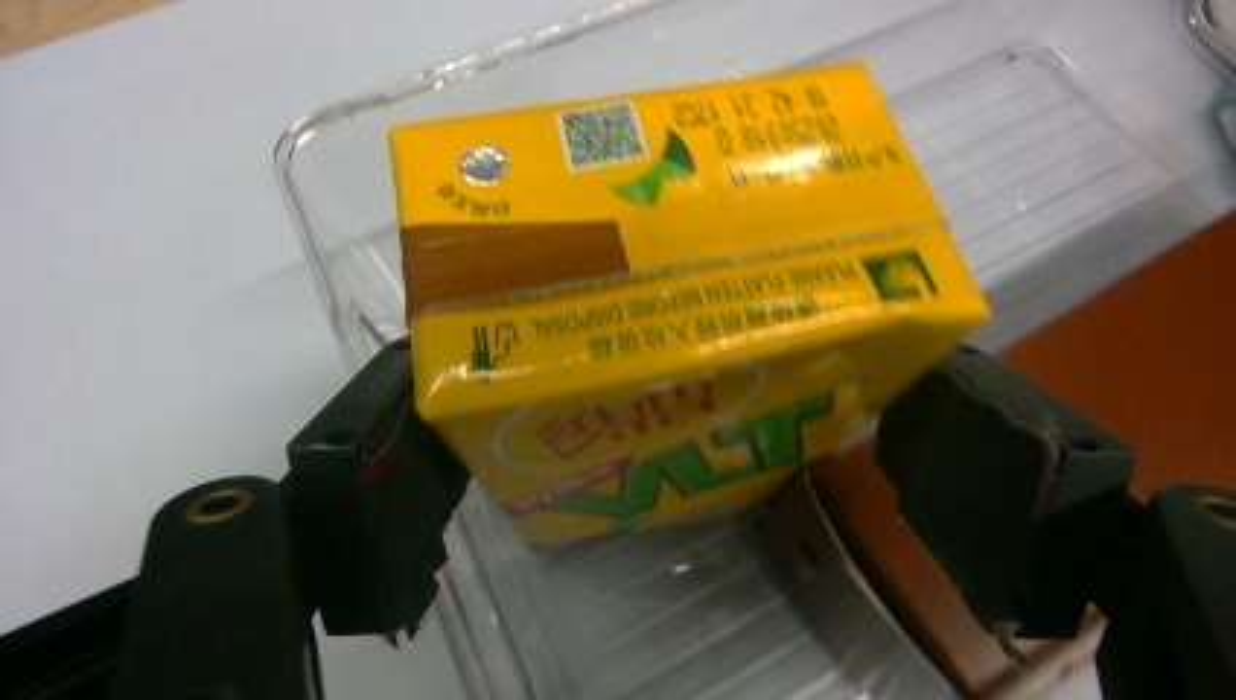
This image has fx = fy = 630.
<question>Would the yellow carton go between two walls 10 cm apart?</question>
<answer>Yes</answer>
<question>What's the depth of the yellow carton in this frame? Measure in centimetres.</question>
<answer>7 cm</answer>
